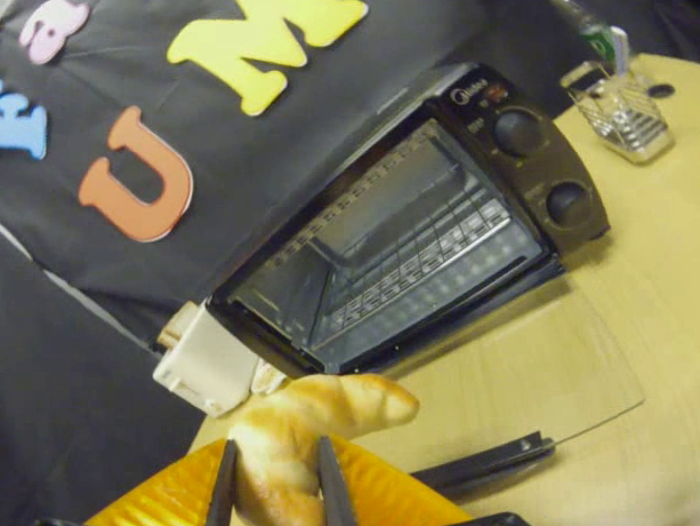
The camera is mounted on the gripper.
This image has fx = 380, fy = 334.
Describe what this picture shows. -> A gripper holds a piece of bread in front of a black toaster oven on a wooden table, with colourful letters on a dark backdrop.
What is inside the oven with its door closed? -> The oven door is actually open.
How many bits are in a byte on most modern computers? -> Eight
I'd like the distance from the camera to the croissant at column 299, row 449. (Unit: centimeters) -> 12.1 cm
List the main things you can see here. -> Toaster oven, bread roll, gripper, white toaster, wire basket, colourful letters, table
